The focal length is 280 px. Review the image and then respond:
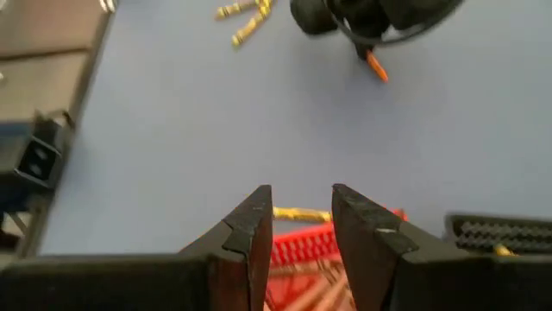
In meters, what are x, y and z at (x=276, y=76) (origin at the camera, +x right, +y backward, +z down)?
(0.003, -0.377, -0.105)

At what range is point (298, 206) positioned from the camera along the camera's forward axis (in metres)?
0.29

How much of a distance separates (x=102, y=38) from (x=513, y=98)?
23.07 inches

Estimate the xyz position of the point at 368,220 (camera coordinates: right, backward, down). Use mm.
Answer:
(25, -75, 17)

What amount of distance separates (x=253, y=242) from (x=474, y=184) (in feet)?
0.98

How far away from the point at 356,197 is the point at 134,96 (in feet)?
1.23

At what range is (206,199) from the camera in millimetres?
299

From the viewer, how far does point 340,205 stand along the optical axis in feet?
0.31

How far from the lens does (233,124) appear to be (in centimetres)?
34.4

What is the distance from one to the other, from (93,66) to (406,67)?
0.45m

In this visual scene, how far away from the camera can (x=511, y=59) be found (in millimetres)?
356

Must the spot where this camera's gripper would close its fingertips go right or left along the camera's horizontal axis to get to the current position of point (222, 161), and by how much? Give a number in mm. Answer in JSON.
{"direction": "left", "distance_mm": 69}

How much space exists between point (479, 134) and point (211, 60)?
0.35 m

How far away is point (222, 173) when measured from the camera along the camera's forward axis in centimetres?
31.2

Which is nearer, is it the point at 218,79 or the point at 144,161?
the point at 144,161

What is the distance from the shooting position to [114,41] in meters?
0.45

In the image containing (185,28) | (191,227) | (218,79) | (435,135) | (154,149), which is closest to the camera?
(191,227)

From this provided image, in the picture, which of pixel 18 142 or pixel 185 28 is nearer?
pixel 18 142

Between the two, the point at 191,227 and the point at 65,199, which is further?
the point at 65,199

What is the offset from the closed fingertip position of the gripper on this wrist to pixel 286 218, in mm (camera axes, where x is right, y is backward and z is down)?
(2, -170, 44)

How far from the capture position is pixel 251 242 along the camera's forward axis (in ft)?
0.21

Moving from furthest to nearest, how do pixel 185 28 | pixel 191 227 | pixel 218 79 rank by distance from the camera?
pixel 185 28 > pixel 218 79 > pixel 191 227

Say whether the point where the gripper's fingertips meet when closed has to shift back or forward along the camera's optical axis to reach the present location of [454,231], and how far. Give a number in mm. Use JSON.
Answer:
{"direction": "forward", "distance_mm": 116}

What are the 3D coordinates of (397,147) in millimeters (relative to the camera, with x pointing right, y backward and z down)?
(136, -310, -9)

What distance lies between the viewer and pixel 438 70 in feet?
1.17

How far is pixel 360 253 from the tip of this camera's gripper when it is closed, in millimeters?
34

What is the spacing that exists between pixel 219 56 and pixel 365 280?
38.7 cm
